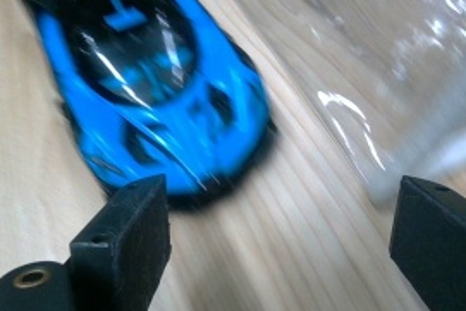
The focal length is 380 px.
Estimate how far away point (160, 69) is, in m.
0.130
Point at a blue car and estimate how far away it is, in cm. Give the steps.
Location: (162, 90)
Edge pixels: (64, 105), (229, 40)
Apparent span = √((229 − 64)² + (105 − 40)²) = 177 px
True span ≈ 6.2 cm
Depth = focal length × true span ÷ apparent span = 380 × 6.2 ÷ 177 = 13.3 cm
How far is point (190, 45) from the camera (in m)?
0.135
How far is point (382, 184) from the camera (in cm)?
13.5
